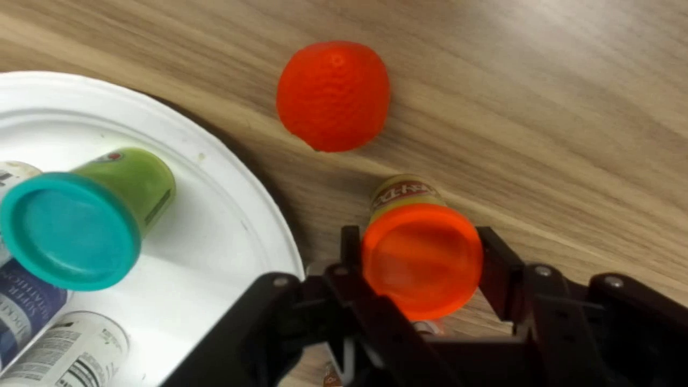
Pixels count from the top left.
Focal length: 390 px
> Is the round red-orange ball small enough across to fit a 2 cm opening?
no
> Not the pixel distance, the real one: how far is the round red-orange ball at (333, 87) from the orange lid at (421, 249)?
7.0 cm
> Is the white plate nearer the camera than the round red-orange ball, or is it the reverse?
the round red-orange ball
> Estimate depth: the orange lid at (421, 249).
15.5 cm
